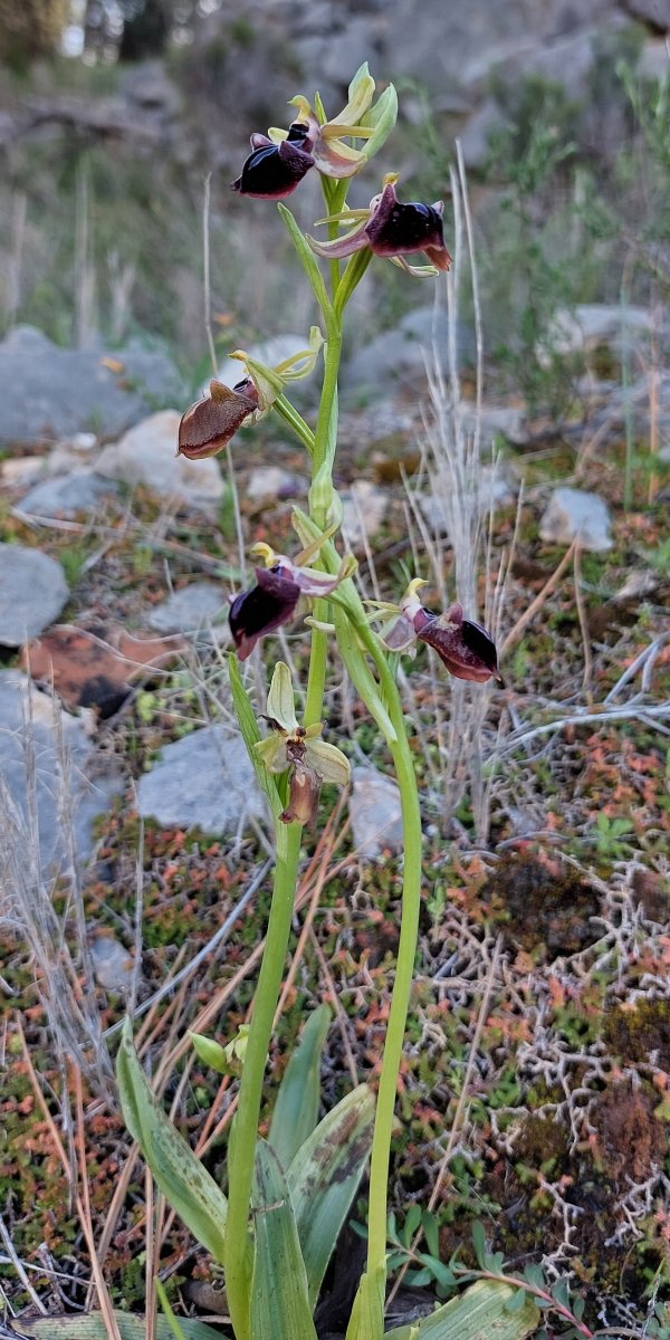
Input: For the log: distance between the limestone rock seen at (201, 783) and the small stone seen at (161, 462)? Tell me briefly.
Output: Looks like 292 millimeters.
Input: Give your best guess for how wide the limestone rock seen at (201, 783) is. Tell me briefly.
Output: About 57 millimeters.
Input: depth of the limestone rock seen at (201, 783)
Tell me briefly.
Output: 548 millimeters from the camera.
